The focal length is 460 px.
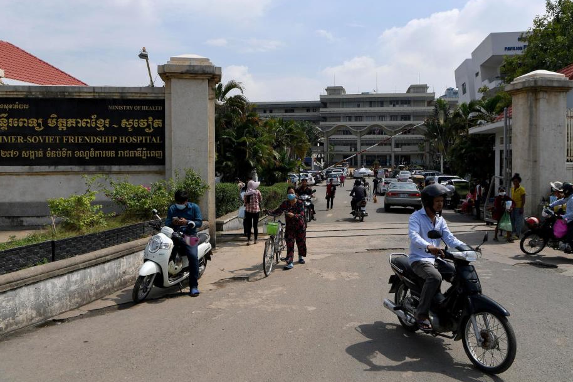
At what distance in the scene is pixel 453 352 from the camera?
15.7ft

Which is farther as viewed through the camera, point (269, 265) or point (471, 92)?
point (471, 92)

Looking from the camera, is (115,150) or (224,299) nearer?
(224,299)

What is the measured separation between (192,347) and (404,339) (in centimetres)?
233

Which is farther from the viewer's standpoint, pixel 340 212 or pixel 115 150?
pixel 340 212

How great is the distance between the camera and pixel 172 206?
7566 mm

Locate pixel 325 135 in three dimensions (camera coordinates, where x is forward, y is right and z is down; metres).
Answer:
(68.76, 5.75, -8.24)

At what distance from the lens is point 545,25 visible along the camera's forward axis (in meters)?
26.4

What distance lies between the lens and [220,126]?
21989 millimetres

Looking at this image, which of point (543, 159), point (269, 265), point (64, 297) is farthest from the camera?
point (543, 159)

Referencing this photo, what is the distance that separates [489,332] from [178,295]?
465 centimetres

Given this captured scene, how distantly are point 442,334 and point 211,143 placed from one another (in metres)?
7.48

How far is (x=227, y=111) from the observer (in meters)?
23.0

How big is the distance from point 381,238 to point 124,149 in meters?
7.08

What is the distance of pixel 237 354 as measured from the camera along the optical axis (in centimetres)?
472

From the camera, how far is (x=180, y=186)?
10285 millimetres

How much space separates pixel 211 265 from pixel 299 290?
2.63m

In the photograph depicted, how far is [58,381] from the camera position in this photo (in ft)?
13.7

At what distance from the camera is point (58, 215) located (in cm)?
806

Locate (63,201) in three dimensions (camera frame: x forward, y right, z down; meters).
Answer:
(7.96, -3.85, 0.17)

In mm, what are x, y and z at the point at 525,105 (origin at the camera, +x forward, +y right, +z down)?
(12812, 6632, -2389)

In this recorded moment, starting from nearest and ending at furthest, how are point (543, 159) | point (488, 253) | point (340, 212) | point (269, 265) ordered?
point (269, 265) < point (488, 253) < point (543, 159) < point (340, 212)

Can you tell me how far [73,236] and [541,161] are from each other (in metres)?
11.7
